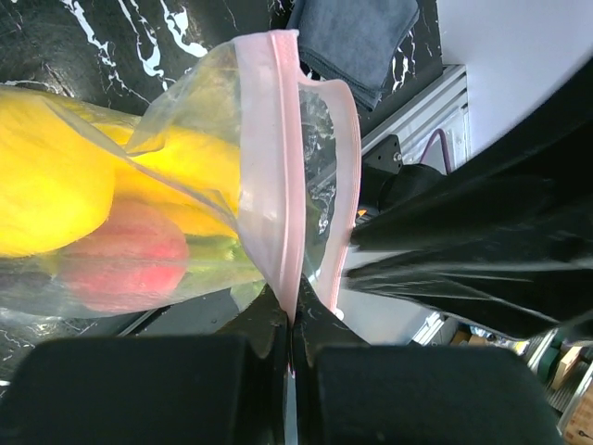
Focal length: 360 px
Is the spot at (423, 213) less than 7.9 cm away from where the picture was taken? no
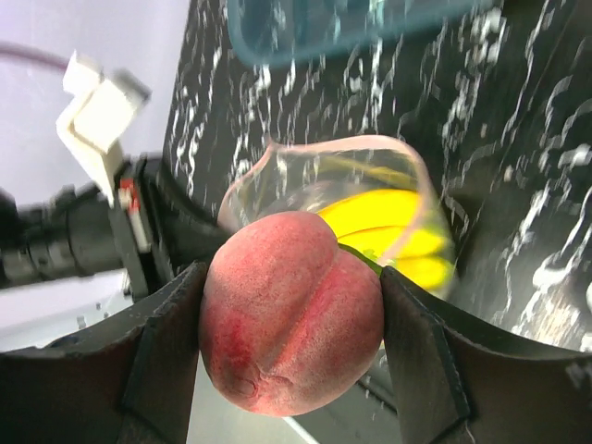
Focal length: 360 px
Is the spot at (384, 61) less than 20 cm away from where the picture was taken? no
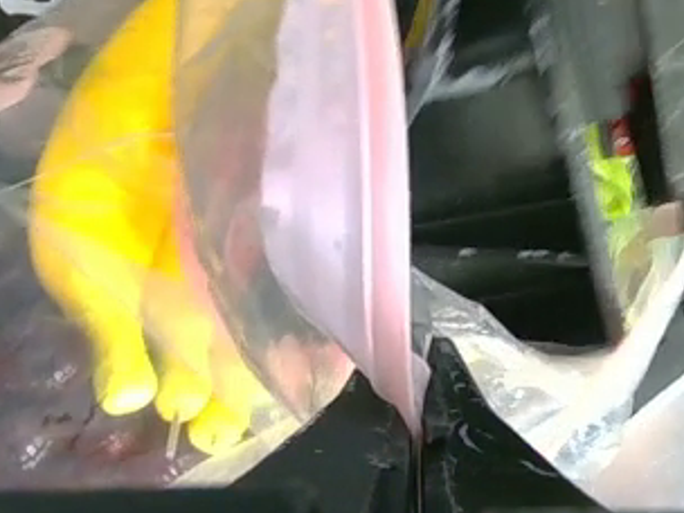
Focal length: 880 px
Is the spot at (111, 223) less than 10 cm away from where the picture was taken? no
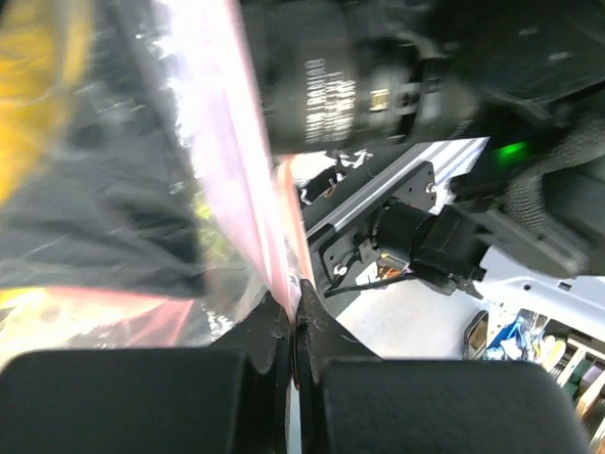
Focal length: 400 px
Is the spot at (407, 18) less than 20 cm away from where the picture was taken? yes
